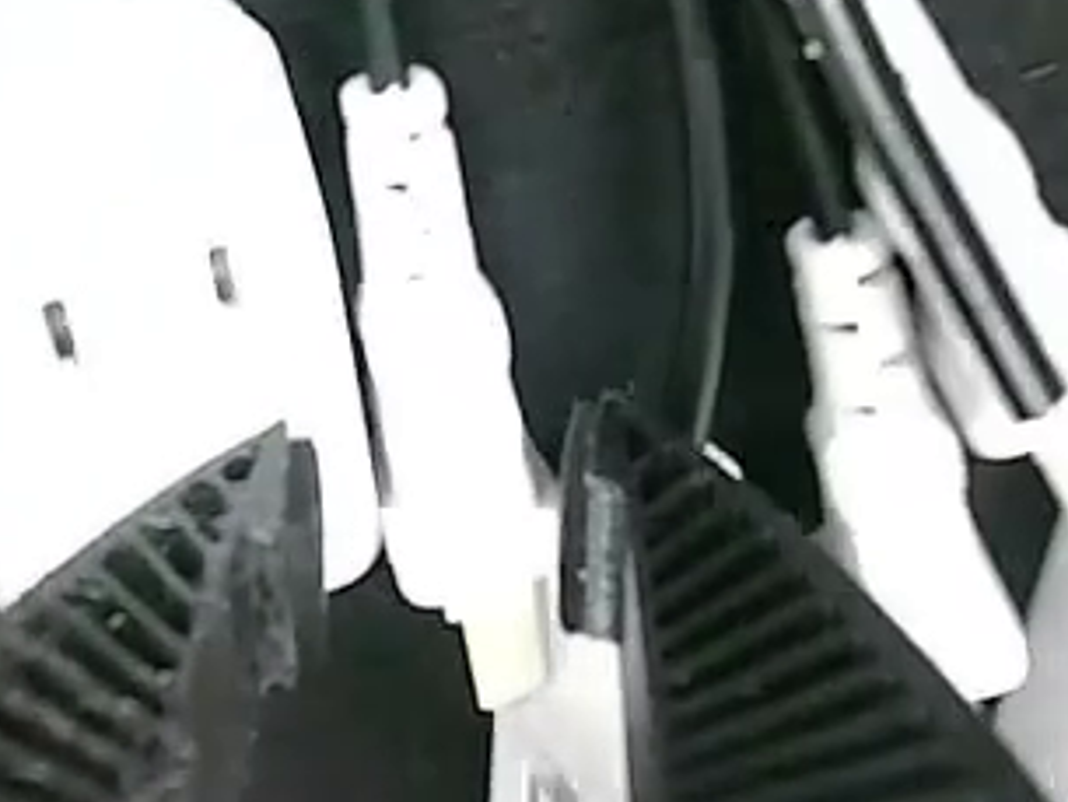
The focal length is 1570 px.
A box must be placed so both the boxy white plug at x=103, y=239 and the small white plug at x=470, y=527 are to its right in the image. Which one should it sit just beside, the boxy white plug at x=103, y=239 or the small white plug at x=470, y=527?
the boxy white plug
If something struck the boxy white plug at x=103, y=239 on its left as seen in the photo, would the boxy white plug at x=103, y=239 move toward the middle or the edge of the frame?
the middle
